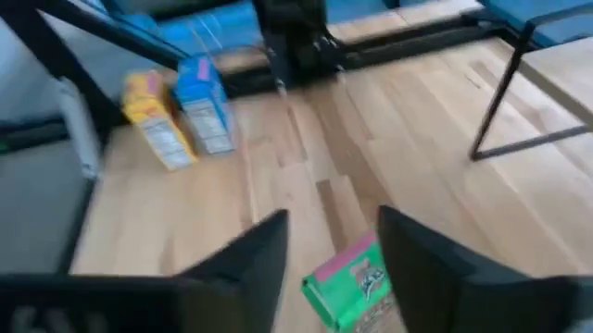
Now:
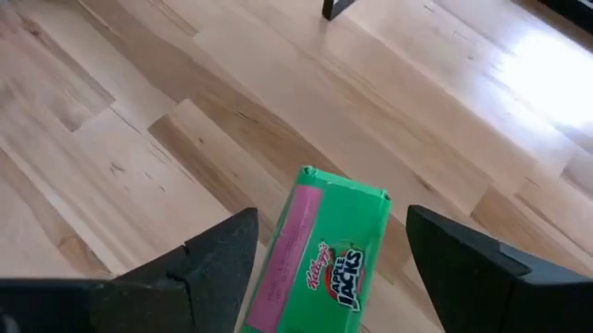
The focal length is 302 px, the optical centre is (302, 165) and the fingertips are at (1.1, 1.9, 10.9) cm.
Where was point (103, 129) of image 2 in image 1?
[293, 173]
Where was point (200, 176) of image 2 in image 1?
[330, 223]
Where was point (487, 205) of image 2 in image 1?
out of view
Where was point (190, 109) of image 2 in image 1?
[345, 182]
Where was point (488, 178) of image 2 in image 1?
out of view
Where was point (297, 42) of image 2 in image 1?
[441, 170]
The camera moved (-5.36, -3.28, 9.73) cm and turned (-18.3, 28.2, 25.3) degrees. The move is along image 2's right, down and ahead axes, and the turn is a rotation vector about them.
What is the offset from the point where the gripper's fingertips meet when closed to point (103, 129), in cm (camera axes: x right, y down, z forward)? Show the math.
Same point in image 1: (293, 173)
Lens distortion: small
Without the rotation = (293, 173) rotated by (18.3, -28.2, -25.3) degrees = (110, 111)
Disparity in y = 111 - 129 = -18 px
Pixels from centre = 111 - 165 = -54 px
Depth = (focal length * move down - pixels from centre * move ahead) / disparity = (302 * (-3.28) - (-54) * 9.73) / (-18) = (-990.56 - (-525.42)) / (-18) = -465.14 / (-18) = 25.8 cm
Right of the camera ≈ -17.2 cm
Down from the camera ≈ -3.1 cm
From the fingertips = (right, down, depth) - fingertips = (-17.2, -3.1, 25.8) - (1.1, 1.9, 10.9) = (-18.3, -5.0, 14.9) cm
Would the fingertips close on that exact spot? no
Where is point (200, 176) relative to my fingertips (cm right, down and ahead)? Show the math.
Same point in image 1: (330, 223)
Lens distortion: small
Without the rotation = (330, 223) rotated by (18.3, -28.2, -25.3) degrees = (181, 144)
Disparity in y = 144 - 176 = -32 px
Pixels from centre = 144 - 165 = -21 px
Depth = (focal length * move down - pixels from centre * move ahead) / disparity = (302 * (-3.28) - (-21) * 9.73) / (-32) = (-990.56 - (-204.33)) / (-32) = -786.23 / (-32) = 24.6 cm
Right of the camera = (x - centre x) * depth / focal length = (200 - 302) * 24.6 / 302 = -8.3 cm
Down from the camera = (y - centre y) * depth / focal length = (176 - 165) * 24.6 / 302 = 0.9 cm
From the fingertips = (right, down, depth) - fingertips = (-8.3, 0.9, 24.6) - (1.1, 1.9, 10.9) = (-9.4, -1.0, 13.7) cm
Would the fingertips close on that exact spot? no
